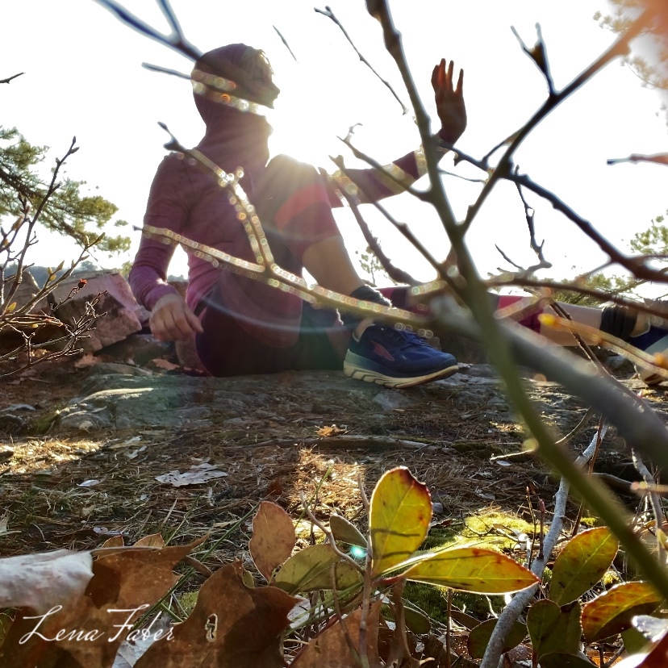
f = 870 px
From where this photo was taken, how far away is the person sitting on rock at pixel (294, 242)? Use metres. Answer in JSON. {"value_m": 1.99}
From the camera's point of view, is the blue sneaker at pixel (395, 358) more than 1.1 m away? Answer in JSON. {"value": true}
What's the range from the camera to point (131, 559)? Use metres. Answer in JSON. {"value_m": 0.87}
